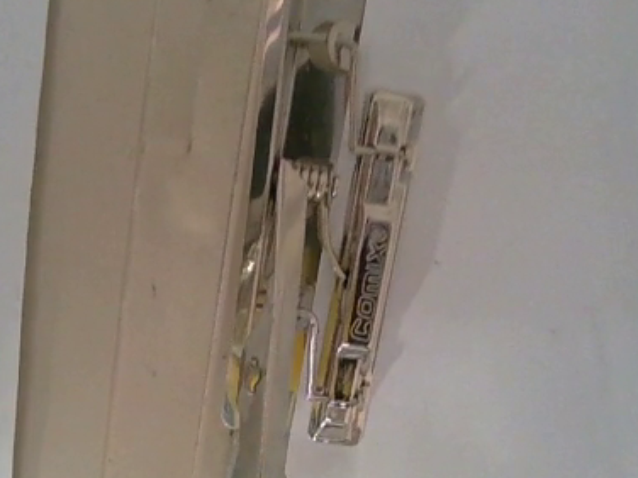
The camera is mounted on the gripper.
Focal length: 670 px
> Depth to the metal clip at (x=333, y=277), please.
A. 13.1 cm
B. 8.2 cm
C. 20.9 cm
A
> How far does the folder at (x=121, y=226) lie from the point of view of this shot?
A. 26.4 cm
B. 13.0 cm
B
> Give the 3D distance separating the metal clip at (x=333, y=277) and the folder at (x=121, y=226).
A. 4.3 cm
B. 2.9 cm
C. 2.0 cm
A
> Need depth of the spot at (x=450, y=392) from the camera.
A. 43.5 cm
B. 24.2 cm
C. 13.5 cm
C
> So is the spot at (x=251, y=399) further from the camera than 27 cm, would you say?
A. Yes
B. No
B
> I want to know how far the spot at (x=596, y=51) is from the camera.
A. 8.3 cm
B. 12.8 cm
B
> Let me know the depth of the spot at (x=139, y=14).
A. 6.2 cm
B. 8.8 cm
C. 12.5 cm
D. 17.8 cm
C
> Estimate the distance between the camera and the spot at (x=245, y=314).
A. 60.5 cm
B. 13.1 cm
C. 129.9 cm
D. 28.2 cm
B
